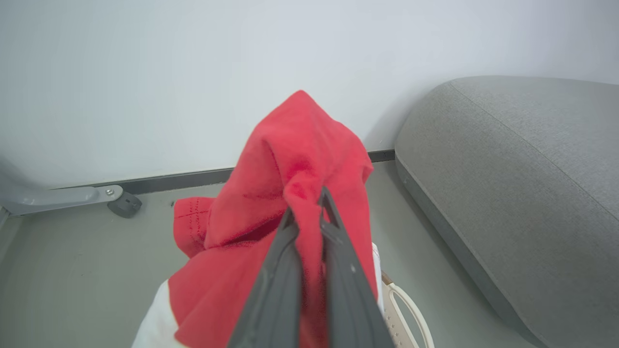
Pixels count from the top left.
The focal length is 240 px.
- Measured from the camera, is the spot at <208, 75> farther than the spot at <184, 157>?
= no
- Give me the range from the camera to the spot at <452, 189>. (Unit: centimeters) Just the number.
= 50.8
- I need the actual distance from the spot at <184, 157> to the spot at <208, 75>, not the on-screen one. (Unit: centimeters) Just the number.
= 21.6
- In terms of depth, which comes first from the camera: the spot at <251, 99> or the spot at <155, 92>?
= spot at <155, 92>
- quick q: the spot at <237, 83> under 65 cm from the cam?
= yes
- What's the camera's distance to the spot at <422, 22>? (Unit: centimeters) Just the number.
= 47.5
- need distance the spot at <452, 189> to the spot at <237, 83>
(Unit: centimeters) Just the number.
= 50.3
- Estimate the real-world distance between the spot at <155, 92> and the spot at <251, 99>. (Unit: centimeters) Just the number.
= 17.8
